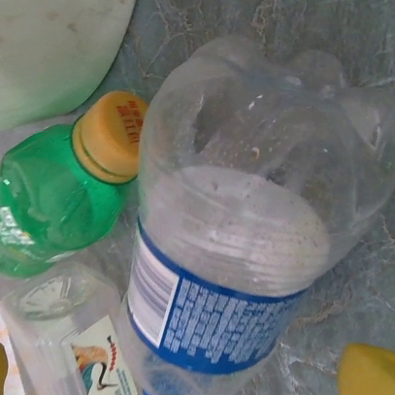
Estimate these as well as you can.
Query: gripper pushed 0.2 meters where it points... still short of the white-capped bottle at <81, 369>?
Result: no
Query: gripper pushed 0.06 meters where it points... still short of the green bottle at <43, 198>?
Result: yes
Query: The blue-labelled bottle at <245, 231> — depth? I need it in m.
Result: 0.083 meters
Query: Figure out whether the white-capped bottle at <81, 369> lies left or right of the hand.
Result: left
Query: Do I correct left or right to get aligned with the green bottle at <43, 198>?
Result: left
